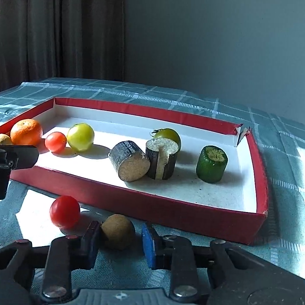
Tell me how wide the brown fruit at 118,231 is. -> 2.1 cm
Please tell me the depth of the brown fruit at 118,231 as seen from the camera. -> 13.7 cm
